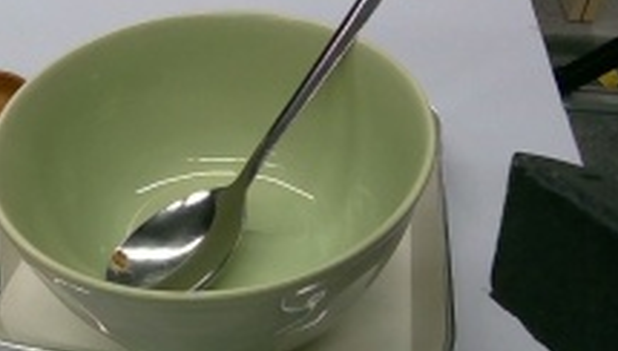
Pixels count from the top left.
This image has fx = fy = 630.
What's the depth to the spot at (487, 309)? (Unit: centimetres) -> 21 cm.
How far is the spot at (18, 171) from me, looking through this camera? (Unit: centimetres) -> 17 cm.
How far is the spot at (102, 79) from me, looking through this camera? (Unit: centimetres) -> 20 cm.
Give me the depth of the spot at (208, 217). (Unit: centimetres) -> 19 cm.
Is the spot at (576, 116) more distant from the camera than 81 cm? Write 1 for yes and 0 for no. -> 1
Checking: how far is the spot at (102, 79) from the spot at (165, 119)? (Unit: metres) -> 0.03 m.
